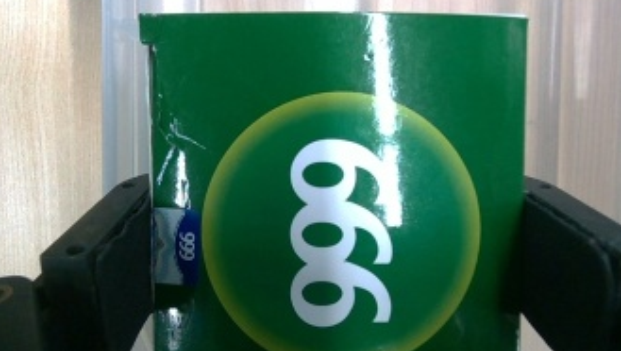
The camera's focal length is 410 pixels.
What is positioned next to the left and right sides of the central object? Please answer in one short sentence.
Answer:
A black gripper jaw is next to each side of the central object.
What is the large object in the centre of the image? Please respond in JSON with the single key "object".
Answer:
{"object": "green box"}
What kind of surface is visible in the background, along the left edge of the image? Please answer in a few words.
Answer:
A light wood-grain surface
The point at 48,183 vs the point at 336,225, which is nearer the lens?
Answer:
The point at 336,225.
